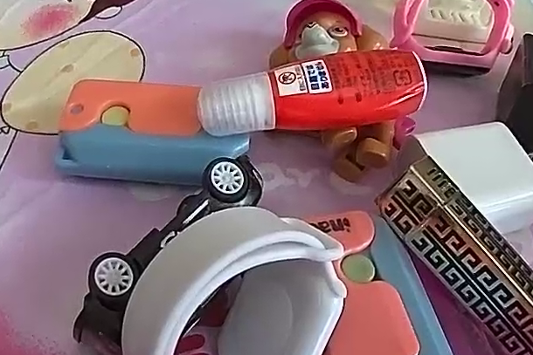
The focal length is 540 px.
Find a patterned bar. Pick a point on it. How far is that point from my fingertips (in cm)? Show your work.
Where the fingertips would meet: at (344, 353), depth ~ 13.1 cm
Patterned bar: at (432, 216), depth ~ 16.1 cm
Forward = object depth - fingertip depth = 16.1 - 13.1 = 3.0 cm
Right of the fingertips ~ 2.7 cm
Down from the fingertips ~ -3.4 cm
Total distance = sqrt(forward**2 + right**2 + down**2) = sqrt(3.0**2 + 2.7**2 + (-3.4)**2) = 5.3 cm
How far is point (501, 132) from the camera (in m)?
0.197
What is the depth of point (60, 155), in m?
0.167
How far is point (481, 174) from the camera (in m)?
0.181
